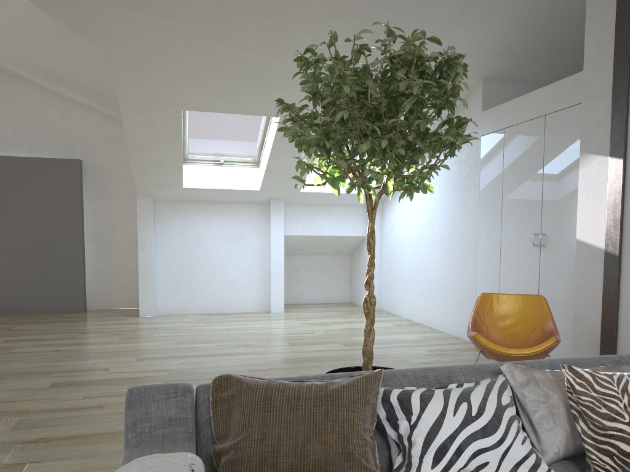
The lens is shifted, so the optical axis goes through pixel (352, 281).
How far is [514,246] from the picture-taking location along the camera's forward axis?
527cm

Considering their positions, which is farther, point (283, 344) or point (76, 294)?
point (76, 294)

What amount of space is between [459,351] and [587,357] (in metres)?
3.42

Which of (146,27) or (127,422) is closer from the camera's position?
(127,422)

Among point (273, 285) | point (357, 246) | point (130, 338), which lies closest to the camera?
point (130, 338)

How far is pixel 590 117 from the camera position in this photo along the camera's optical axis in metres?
4.06

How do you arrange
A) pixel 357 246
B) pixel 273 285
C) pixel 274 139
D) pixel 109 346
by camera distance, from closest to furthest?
pixel 109 346 < pixel 274 139 < pixel 273 285 < pixel 357 246

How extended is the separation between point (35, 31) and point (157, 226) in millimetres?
3143

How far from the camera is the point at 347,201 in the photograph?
849cm

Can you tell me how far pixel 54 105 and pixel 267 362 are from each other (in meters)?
5.78

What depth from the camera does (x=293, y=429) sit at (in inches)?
62.0

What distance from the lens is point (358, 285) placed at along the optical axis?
30.2 ft

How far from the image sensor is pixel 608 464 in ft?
5.55

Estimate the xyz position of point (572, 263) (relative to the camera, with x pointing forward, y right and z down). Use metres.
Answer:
(4.50, 1.81, -0.14)

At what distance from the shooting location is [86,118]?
8.19m

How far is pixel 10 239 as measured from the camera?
305 inches

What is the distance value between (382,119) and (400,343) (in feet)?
13.3

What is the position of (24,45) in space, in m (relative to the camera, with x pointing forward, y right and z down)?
(5.77, -3.47, -2.50)

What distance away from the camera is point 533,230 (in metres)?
4.99

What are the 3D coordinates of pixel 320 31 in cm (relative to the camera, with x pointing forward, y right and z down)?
(488, -29, -224)

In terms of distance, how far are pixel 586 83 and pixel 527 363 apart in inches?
114

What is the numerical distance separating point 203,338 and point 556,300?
375 centimetres

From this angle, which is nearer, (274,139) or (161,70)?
(161,70)
